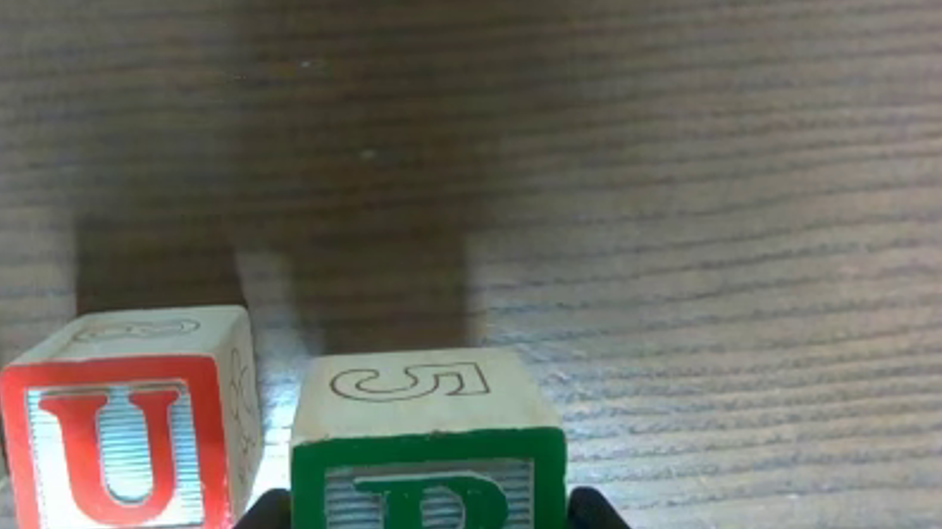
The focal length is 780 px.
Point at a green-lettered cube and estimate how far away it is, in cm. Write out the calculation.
Location: (428, 432)
Endpoints: (293, 514), (562, 500)
Apparent size = sqrt((562 - 293)^2 + (514 - 500)^2) = 269 px
Physical size: about 2.8 cm
Depth = focal length * physical size / apparent size = 780 * 2.8 / 269 = 8.1 cm
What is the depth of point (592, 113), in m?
0.134
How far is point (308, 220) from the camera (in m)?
0.134
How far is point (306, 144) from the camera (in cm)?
13.2
